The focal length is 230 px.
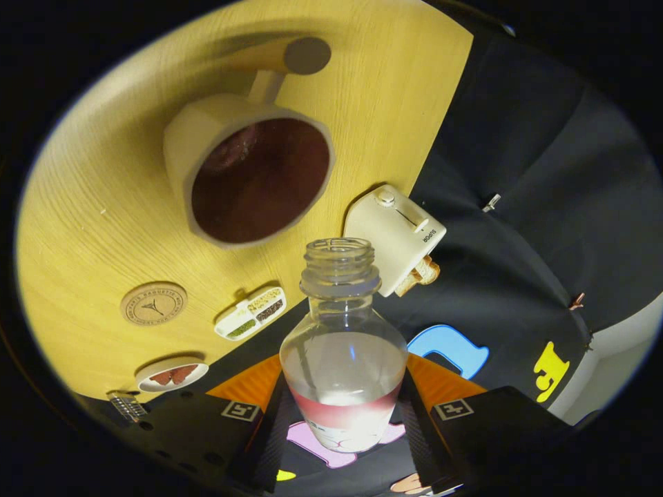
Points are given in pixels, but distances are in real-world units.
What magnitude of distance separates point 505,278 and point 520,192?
16.83 inches

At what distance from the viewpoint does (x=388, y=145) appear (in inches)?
13.21

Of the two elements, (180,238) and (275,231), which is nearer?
(275,231)

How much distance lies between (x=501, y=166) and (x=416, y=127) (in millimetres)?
653

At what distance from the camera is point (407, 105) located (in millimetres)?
271

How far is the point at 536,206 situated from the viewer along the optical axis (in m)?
0.64

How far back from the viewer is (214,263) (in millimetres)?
269

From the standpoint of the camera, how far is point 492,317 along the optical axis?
2.069ft

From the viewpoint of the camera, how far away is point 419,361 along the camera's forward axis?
0.355 feet

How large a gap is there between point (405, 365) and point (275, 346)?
0.60 metres

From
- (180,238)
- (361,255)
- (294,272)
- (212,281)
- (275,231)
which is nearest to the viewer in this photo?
(361,255)

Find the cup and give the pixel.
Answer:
(250, 175)

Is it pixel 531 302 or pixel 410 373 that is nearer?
pixel 410 373

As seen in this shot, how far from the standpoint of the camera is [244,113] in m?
0.07

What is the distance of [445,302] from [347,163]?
0.61 metres

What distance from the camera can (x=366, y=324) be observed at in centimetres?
9.4

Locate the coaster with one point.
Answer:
(152, 304)

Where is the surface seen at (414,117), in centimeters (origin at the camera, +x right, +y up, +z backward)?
(13.6, 26.5, -31.0)

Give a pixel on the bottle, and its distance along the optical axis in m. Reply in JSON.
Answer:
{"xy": [343, 366], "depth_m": 0.082}

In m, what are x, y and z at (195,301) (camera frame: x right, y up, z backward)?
(-0.203, -0.086, -0.284)

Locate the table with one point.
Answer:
[94,227]
